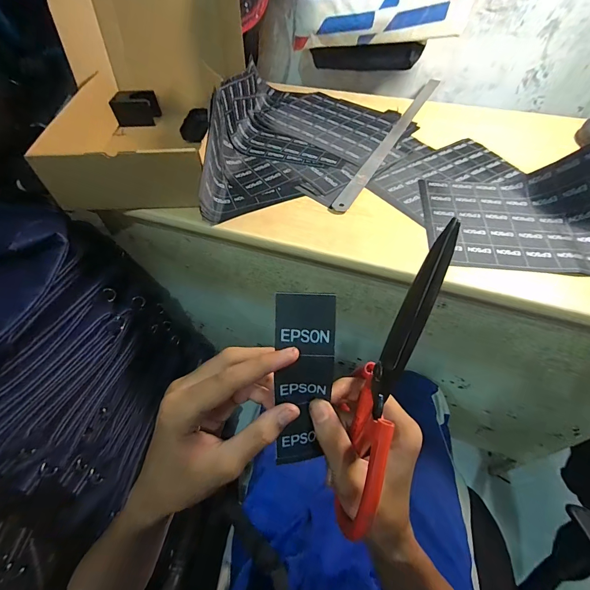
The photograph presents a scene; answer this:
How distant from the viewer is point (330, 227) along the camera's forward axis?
0.516 m

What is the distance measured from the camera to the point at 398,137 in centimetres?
67.0

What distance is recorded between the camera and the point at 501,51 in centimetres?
81.4

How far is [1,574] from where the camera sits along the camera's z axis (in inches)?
17.77

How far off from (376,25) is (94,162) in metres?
0.655

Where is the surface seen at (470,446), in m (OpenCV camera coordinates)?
(0.519, 0.449, 0.964)

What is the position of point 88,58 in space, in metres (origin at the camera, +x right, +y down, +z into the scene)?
(-0.424, -0.487, 0.671)

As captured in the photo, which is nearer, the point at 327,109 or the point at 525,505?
the point at 327,109

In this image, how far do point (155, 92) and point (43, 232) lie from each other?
1.400 feet

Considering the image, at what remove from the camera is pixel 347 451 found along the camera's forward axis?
21.4 centimetres

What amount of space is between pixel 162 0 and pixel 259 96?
0.805ft

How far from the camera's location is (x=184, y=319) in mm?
876

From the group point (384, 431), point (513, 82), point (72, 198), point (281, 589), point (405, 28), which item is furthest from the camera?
point (513, 82)

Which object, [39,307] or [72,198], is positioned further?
[72,198]

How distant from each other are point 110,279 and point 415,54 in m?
0.843

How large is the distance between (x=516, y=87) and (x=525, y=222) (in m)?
0.592

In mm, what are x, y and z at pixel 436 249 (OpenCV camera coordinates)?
(68, -22, 156)

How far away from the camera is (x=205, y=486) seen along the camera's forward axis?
0.209 metres

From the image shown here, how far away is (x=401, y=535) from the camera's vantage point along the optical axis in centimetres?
22.9

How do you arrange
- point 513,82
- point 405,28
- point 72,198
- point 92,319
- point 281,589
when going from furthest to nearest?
point 513,82 → point 405,28 → point 72,198 → point 92,319 → point 281,589

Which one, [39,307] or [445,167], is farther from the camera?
[445,167]

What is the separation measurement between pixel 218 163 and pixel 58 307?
36.1 centimetres

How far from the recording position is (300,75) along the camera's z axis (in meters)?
0.900
